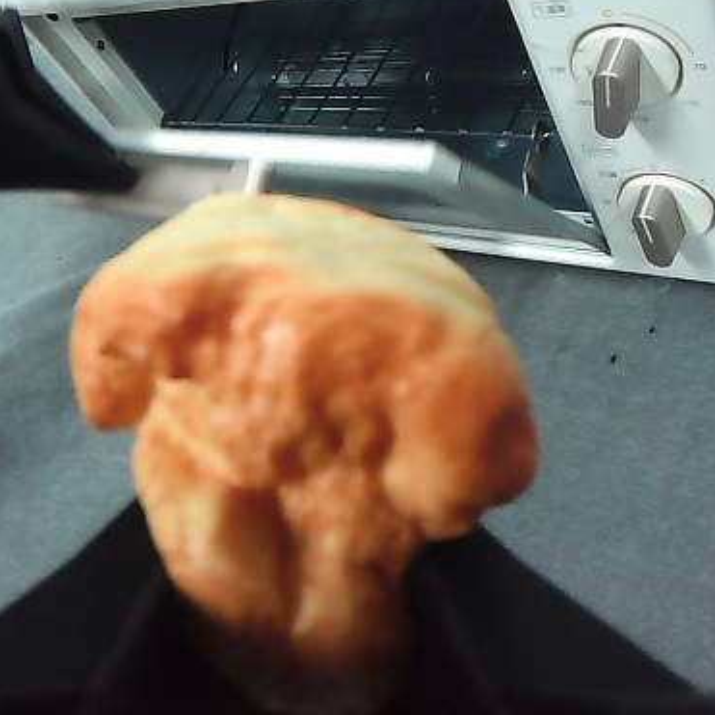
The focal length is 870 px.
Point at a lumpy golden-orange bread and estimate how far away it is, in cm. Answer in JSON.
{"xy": [301, 407], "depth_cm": 7.9}
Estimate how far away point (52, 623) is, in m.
0.07
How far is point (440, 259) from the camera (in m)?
0.10
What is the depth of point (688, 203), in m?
0.34
